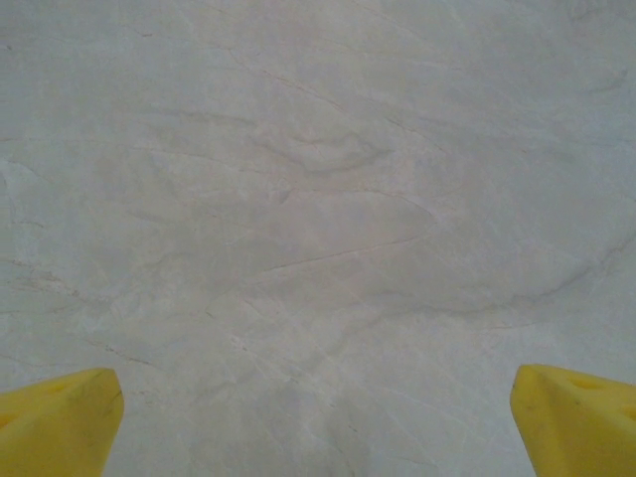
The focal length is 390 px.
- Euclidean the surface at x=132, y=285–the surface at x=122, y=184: 2.7 inches.
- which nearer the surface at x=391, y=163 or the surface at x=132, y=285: The surface at x=132, y=285.
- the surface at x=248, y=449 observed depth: 7.7 inches.
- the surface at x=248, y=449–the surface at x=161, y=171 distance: 6.9 inches.
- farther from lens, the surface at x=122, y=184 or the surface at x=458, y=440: The surface at x=122, y=184.
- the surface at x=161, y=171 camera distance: 10.0 inches.
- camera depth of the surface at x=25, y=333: 8.2 inches.
